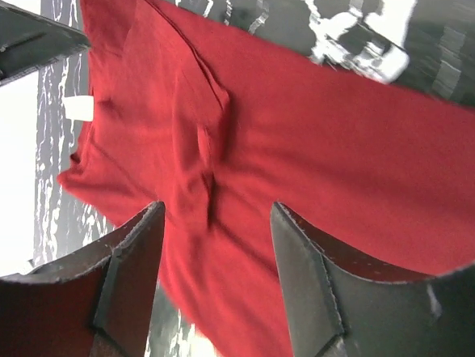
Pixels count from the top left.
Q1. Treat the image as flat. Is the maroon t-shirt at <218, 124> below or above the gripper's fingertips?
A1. Above

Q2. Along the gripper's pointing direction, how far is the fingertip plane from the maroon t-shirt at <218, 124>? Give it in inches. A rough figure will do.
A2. 4

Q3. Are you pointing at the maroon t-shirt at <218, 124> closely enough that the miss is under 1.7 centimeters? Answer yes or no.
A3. No

